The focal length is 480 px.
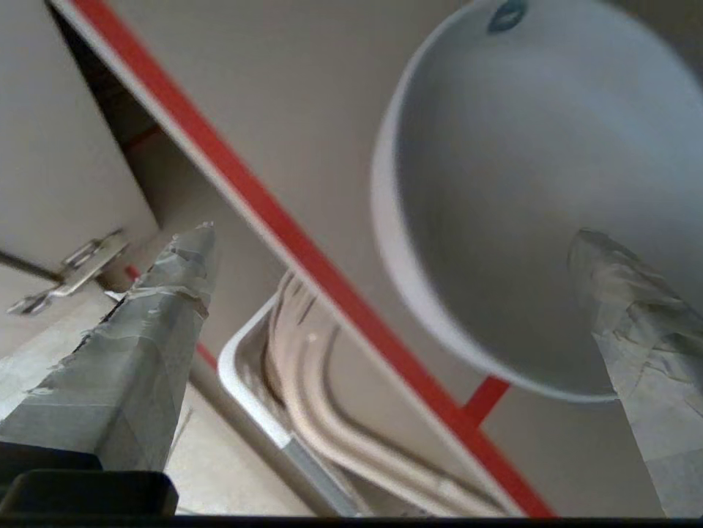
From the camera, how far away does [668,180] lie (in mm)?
154

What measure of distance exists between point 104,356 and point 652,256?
0.522ft

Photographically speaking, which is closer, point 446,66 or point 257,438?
point 446,66

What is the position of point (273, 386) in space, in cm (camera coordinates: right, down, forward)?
(-6.2, 9.7, 37.6)

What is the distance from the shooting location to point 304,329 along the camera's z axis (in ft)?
0.887

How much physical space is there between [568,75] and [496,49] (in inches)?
1.07

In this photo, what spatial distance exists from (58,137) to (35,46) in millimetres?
72

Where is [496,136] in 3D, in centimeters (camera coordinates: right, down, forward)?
(5.0, -4.4, 16.4)

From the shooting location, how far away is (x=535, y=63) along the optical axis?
0.509 feet

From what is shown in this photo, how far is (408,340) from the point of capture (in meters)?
0.175

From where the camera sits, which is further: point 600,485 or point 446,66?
point 600,485

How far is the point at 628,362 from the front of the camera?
0.100m

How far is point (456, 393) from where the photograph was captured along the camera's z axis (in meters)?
0.178

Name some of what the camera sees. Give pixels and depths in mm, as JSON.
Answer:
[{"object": "dish", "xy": [562, 191], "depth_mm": 169}]

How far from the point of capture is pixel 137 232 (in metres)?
0.490

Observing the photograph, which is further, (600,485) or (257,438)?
(257,438)

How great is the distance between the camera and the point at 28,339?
1.728 ft
